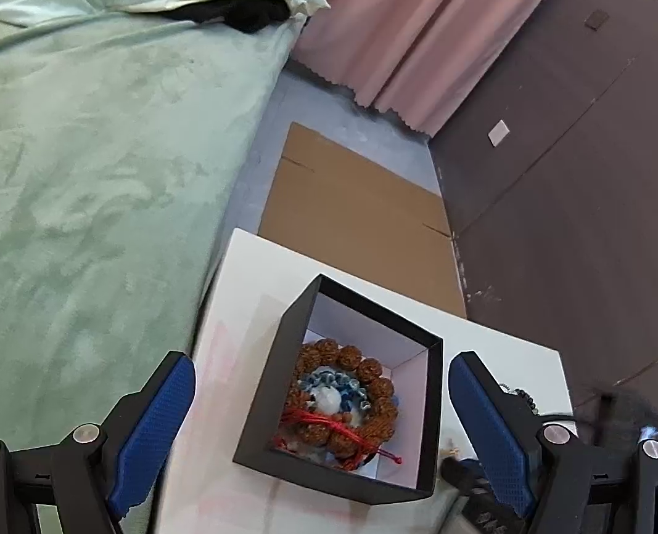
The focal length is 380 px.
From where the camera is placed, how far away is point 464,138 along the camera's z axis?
142.9 centimetres

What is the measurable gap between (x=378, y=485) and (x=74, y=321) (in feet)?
0.636

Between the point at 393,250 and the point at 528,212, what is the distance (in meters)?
0.423

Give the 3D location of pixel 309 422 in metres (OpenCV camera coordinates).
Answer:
(-0.010, 0.083, 0.190)

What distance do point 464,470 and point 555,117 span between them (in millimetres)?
1140

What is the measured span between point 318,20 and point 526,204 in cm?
102.7

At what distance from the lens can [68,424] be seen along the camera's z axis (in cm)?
15.5

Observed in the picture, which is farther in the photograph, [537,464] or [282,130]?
[282,130]

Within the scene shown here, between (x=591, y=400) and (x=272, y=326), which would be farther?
(x=591, y=400)

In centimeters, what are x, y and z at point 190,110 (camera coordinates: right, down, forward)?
(-14.5, -16.3, 35.4)

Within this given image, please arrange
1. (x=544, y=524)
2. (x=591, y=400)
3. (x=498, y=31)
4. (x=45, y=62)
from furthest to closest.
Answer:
(x=498, y=31) > (x=591, y=400) > (x=45, y=62) > (x=544, y=524)

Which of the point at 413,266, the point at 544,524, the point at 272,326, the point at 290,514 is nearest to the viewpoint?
the point at 544,524

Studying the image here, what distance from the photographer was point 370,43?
52.08 inches

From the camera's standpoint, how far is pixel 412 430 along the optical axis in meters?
0.222

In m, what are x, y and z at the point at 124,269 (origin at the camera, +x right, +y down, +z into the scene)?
(-0.135, 0.003, 0.226)

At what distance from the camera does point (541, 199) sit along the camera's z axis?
95.9 centimetres

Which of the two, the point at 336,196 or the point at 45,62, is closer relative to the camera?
the point at 45,62

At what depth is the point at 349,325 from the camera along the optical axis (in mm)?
254

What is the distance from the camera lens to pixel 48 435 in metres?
0.145

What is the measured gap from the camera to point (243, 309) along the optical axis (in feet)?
0.835

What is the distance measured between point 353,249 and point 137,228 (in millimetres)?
798

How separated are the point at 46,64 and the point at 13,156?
0.512ft

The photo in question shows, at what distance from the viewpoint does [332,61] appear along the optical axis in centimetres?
140.8
